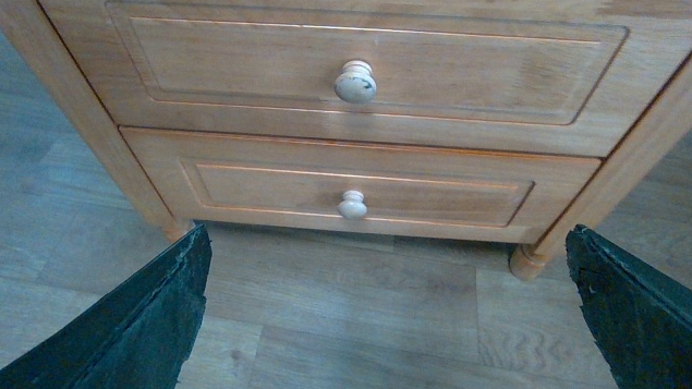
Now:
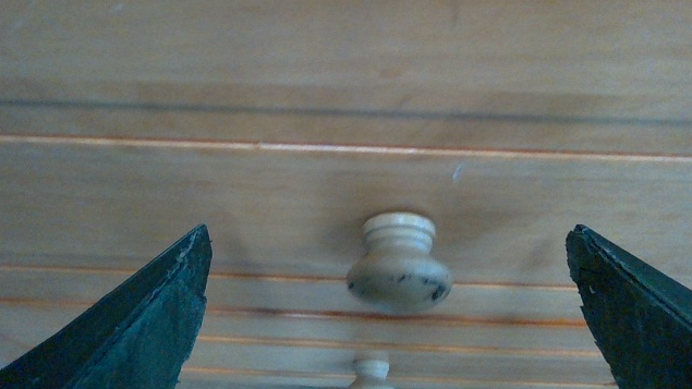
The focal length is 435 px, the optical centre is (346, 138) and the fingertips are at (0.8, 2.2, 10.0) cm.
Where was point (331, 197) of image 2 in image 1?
[329, 53]
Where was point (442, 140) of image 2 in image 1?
[369, 24]
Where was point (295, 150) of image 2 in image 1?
[315, 28]
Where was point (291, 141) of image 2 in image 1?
[314, 23]
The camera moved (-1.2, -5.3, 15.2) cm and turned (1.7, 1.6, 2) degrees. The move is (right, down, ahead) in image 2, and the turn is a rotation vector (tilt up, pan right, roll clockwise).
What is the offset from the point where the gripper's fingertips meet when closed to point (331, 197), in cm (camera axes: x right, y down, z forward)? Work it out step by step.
Match in image 1: (329, 53)
Lens distortion: small
With the camera's turn undone = (329, 53) rotated by (-1.7, -1.6, -2) degrees = (314, 67)
Parallax in y = 67 − 197 = -130 px
Pixels from centre = 67 − 138 = -71 px
Depth = (focal length × move down − pixels from centre × move ahead) ÷ parallax = (435 × (-5.3) − (-71) × 15.2) ÷ (-130) = (-2305.5 − (-1079.2)) ÷ (-130) = -1226.3 ÷ (-130) = 9.4 cm
Right of the camera = (x − centre x) × depth ÷ focal length = (331 − 346) × 9.4 ÷ 435 = -0.3 cm
Down from the camera = (y − centre y) × depth ÷ focal length = (197 − 138) × 9.4 ÷ 435 = 1.3 cm
Offset = (right, down, depth) − fingertips = (-0.3, 1.3, 9.4) − (0.8, 2.2, 10.0) = (-1.1, -0.9, -0.6) cm
Is that point where the fingertips would close? maybe
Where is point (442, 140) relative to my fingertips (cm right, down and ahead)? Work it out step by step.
Match in image 1: (369, 24)
Lens distortion: small
With the camera's turn undone = (369, 24) rotated by (-1.7, -1.6, -2) degrees = (353, 37)
Parallax in y = 37 − 140 = -103 px
Pixels from centre = 37 − 138 = -101 px
Depth = (focal length × move down − pixels from centre × move ahead) ÷ parallax = (435 × (-5.3) − (-101) × 15.2) ÷ (-103) = (-2305.5 − (-1535.2)) ÷ (-103) = -770.3 ÷ (-103) = 7.5 cm
Right of the camera = (x − centre x) × depth ÷ focal length = (442 − 346) × 7.5 ÷ 435 = 1.7 cm
Down from the camera = (y − centre y) × depth ÷ focal length = (140 − 138) × 7.5 ÷ 435 = 0.0 cm
Offset = (right, down, depth) − fingertips = (1.7, 0.0, 7.5) − (0.8, 2.2, 10.0) = (0.9, -2.2, -2.5) cm
Is that point where the fingertips would close? no
